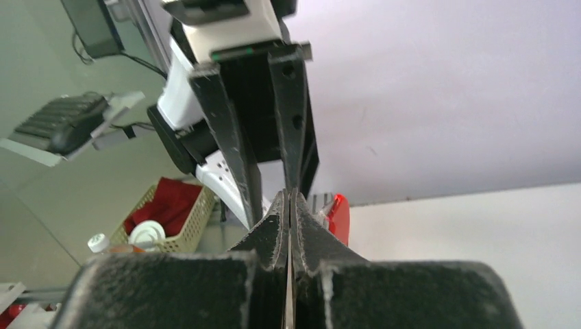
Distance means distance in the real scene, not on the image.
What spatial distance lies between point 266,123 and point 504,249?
551mm

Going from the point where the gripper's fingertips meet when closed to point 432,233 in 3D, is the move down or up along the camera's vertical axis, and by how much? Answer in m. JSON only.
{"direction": "down", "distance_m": 0.126}

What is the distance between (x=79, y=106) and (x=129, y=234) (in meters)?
0.35

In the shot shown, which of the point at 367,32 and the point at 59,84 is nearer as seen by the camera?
the point at 367,32

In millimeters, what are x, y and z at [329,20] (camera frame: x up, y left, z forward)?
(285, -73, 582)

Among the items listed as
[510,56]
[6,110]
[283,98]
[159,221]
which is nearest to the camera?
[283,98]

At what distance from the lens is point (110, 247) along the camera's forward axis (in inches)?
21.06

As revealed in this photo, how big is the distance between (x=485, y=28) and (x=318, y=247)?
659 millimetres

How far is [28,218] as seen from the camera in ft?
4.07

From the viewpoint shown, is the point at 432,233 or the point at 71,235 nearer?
the point at 432,233

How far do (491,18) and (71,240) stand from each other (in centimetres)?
164.0

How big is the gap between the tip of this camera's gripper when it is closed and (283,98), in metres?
0.07

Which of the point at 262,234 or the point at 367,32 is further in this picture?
the point at 367,32

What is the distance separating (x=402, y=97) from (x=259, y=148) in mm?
504

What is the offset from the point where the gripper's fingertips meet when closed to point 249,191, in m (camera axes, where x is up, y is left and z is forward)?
(-0.001, 0.027, 0.050)

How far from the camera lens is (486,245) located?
21.96 inches

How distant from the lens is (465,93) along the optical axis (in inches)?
24.59

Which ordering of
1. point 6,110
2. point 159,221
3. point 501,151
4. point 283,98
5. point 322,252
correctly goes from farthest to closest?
point 6,110 → point 159,221 → point 501,151 → point 283,98 → point 322,252

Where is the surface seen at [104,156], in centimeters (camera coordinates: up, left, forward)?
(2.7, 63.3, 98.4)

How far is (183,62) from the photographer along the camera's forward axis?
1.108ft

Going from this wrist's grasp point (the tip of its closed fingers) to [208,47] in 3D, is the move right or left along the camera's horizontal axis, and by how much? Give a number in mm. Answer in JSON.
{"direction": "left", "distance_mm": 53}

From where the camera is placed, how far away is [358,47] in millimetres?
602

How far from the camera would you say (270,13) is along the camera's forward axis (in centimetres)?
18.5

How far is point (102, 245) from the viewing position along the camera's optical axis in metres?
0.52

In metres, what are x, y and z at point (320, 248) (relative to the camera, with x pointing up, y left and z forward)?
(-0.022, -0.007, 0.079)

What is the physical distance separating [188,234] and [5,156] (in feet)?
2.89

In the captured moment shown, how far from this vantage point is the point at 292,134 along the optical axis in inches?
7.66
